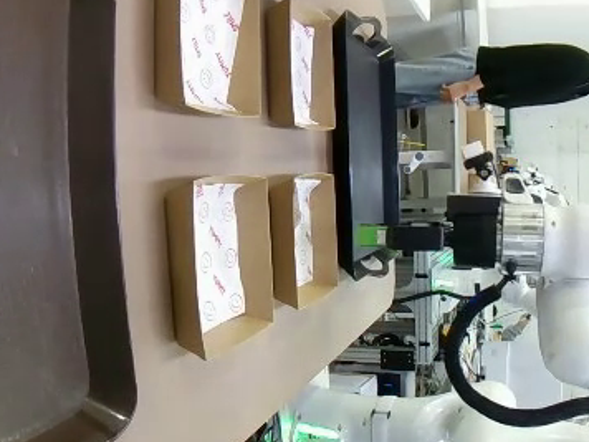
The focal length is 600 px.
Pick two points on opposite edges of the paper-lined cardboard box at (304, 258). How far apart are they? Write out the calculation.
True size ≈ 15.4 cm
Endpoints: (301, 175), (307, 305)
Size in the image = √((307 − 301)² + (305 − 175)²) = 130 px
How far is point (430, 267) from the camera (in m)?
2.634
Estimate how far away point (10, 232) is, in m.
0.294
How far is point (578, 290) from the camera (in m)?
0.668
